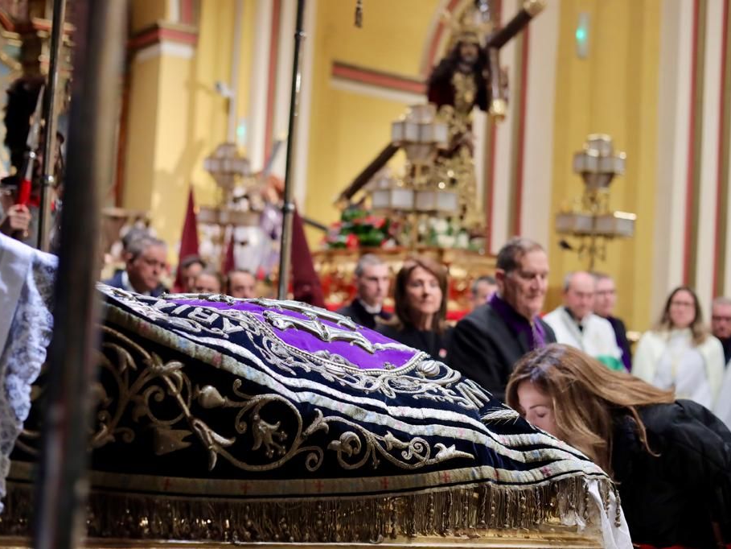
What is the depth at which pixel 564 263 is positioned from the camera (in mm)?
10141

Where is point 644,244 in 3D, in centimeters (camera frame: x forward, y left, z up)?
(975, -240, 26)

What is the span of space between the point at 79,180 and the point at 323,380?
3.48 feet

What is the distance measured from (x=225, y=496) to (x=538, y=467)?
23.7 inches

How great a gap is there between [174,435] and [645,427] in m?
1.31

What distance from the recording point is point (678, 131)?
9.63 metres

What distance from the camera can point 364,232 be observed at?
8.38m

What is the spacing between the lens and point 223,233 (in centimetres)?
961

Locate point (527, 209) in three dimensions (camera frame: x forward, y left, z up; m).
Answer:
(10.36, -1.48, 0.59)

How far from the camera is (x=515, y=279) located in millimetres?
4152

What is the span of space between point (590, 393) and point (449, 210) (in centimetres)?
432

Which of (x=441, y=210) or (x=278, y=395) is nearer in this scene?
(x=278, y=395)

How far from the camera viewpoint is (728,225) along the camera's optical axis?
984 cm

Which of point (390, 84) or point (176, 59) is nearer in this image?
point (176, 59)

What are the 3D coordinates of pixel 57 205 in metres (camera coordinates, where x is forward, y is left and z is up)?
(3.42, 0.93, 0.21)

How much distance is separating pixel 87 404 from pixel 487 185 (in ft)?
32.0

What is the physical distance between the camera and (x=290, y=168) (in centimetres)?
317

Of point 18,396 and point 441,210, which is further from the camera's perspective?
point 441,210

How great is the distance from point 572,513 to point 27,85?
2735 millimetres

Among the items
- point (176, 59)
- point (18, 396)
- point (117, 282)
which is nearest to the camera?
point (18, 396)

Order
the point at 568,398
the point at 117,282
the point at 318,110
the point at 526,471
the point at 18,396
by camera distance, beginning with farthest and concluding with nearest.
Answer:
the point at 318,110
the point at 117,282
the point at 568,398
the point at 526,471
the point at 18,396

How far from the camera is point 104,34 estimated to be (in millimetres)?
976

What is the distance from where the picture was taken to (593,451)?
2.58m
